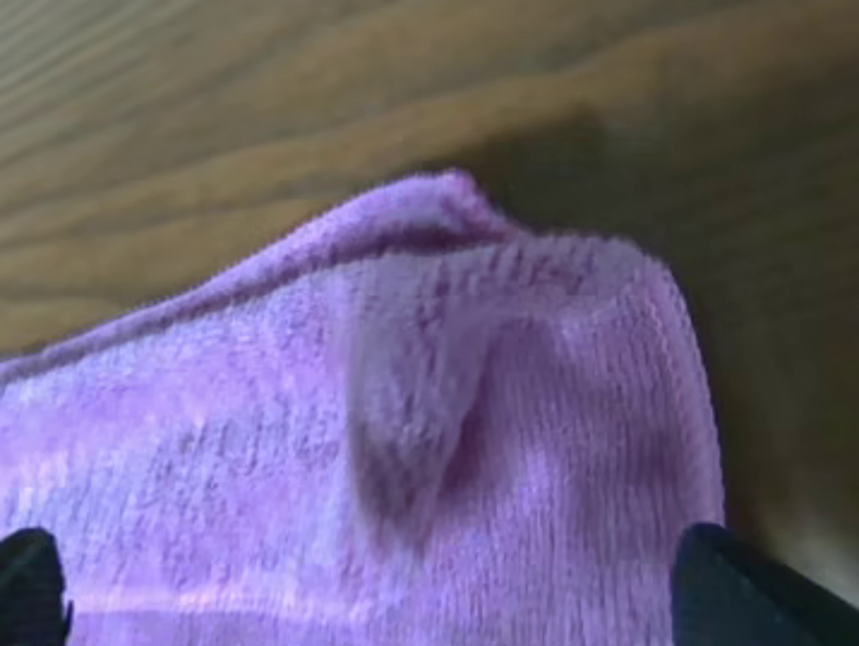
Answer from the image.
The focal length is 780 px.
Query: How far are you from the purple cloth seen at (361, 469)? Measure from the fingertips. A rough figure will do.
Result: approx. 41 mm
